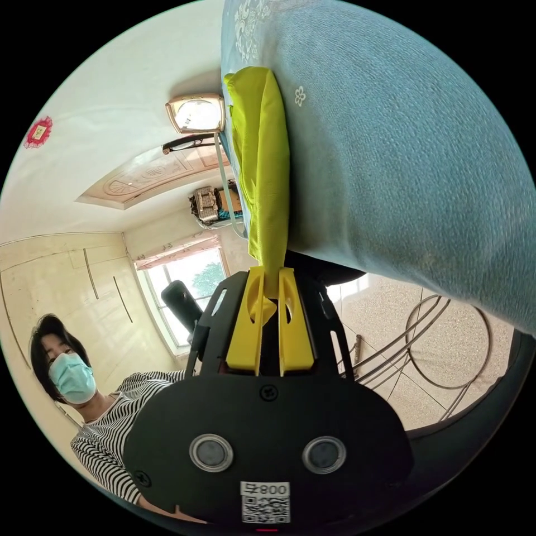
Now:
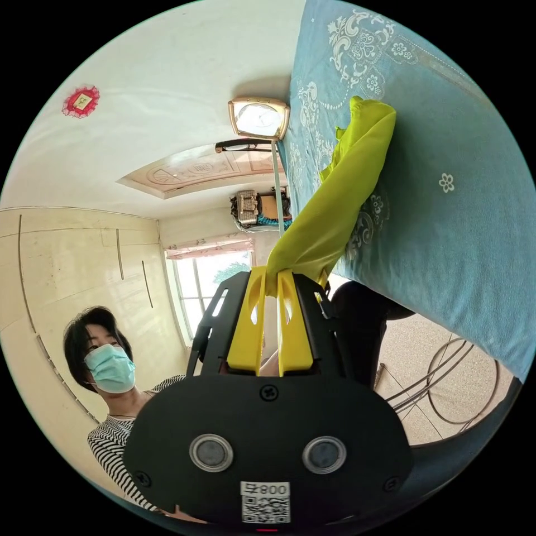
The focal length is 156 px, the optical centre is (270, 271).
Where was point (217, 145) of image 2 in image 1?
[164, 147]
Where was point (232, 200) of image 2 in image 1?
[191, 199]
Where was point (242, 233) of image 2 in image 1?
[207, 231]
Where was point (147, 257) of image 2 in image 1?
[117, 271]
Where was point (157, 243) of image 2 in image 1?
[125, 256]
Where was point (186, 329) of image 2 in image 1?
[170, 338]
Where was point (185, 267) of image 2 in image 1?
[157, 275]
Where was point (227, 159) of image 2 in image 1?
[177, 159]
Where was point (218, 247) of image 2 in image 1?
[185, 249]
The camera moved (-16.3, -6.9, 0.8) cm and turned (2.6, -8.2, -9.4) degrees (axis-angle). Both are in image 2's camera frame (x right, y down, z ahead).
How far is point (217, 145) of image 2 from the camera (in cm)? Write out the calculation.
In image 1: (164, 147)
Lens distortion: too large to triangulate
Depth by eye ≈ 130.9 cm
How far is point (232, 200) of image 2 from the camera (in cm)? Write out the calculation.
In image 1: (191, 199)
Lens distortion: too large to triangulate
Depth by eye ≈ 304.0 cm
